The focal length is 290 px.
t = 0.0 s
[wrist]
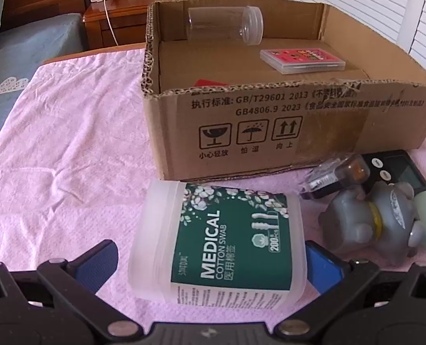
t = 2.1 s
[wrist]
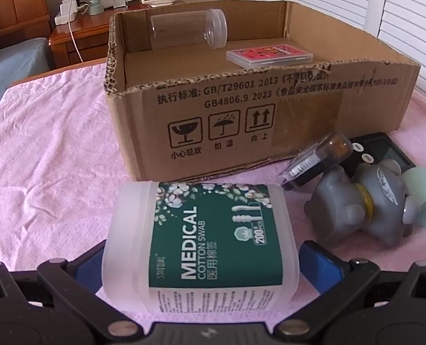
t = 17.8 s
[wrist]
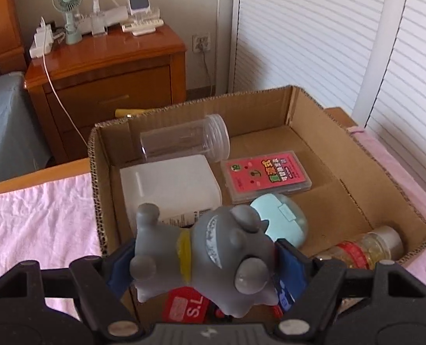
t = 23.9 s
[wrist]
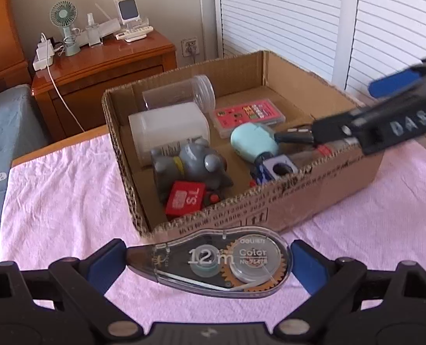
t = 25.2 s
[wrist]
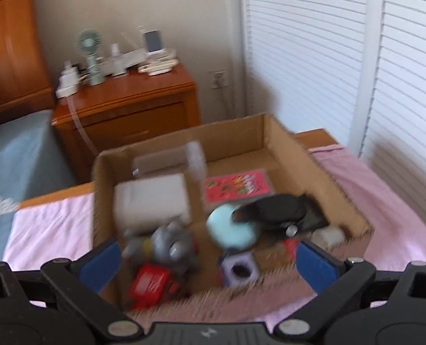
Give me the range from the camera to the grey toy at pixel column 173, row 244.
26.7 centimetres
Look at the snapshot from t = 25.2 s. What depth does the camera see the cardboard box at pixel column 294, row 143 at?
35.4 centimetres
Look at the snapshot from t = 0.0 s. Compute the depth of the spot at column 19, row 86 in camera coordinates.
48.8 centimetres
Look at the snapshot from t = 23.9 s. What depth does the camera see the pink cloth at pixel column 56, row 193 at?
32.3 centimetres
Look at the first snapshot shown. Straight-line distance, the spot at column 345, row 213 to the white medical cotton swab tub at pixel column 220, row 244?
7.5 centimetres
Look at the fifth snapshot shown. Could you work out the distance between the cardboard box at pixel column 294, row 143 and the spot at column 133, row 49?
100.3 centimetres
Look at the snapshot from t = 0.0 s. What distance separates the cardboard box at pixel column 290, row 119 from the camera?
18.0 centimetres
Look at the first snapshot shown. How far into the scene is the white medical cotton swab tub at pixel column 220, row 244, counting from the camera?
13.0 centimetres
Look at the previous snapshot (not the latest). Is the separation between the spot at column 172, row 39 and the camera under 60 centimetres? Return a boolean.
false
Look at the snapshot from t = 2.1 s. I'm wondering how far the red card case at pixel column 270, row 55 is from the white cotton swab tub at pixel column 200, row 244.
24.7 centimetres
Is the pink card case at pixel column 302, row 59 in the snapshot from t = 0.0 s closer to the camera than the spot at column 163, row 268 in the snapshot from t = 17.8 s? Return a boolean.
false
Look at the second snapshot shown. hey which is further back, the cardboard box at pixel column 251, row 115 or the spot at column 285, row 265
the cardboard box at pixel column 251, row 115
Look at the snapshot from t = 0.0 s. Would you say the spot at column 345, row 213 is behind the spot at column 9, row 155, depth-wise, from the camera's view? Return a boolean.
false
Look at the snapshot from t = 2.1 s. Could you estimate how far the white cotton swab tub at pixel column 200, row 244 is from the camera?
11.7 centimetres
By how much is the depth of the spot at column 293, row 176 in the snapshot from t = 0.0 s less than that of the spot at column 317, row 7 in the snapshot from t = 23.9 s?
45.5 centimetres
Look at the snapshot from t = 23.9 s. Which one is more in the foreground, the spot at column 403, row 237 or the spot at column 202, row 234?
the spot at column 202, row 234
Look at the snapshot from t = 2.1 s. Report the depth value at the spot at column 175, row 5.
32.9 centimetres
